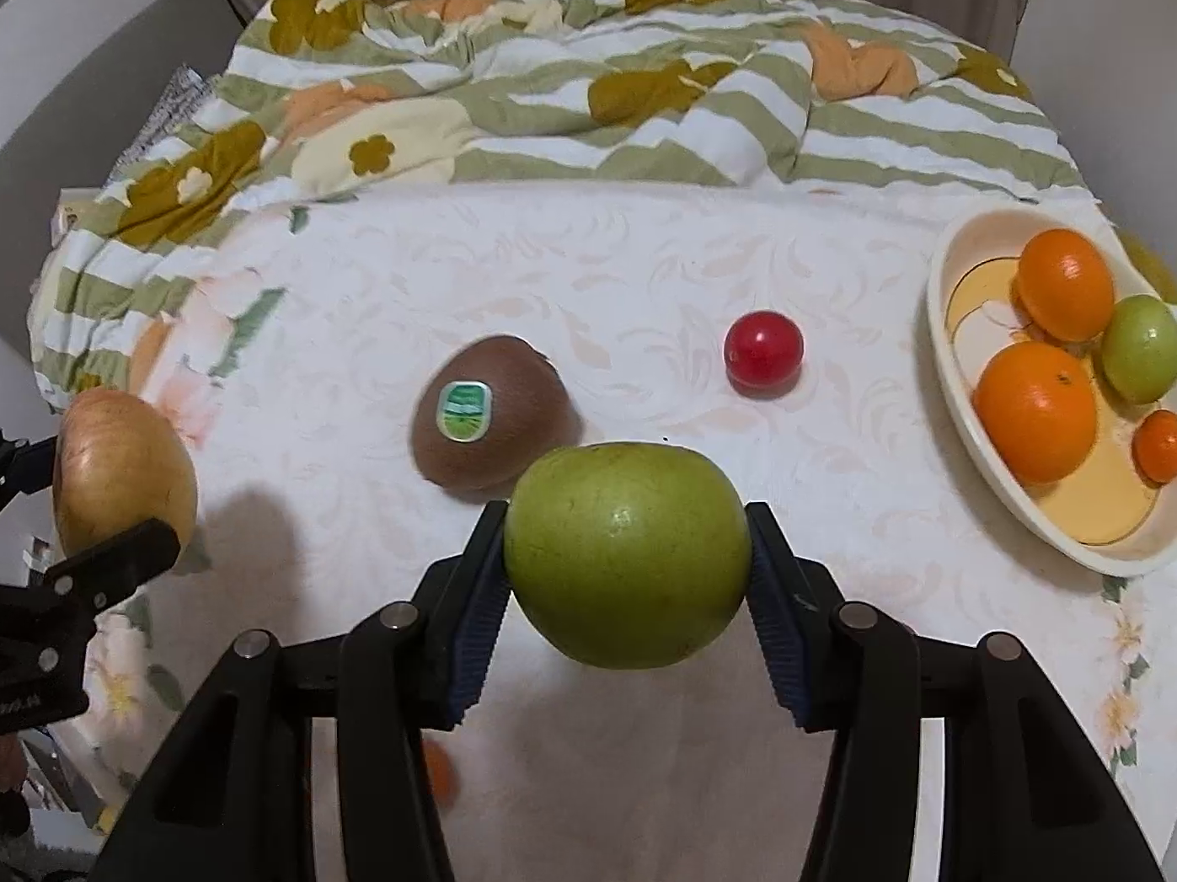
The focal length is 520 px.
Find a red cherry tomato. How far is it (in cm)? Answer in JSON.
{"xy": [765, 348], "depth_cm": 19.0}
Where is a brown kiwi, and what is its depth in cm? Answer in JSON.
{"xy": [494, 408], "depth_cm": 16.8}
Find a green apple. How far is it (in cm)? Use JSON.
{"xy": [624, 538], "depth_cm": 8.8}
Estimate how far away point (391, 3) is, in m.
0.859
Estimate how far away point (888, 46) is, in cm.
63.8
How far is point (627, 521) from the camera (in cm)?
8.9
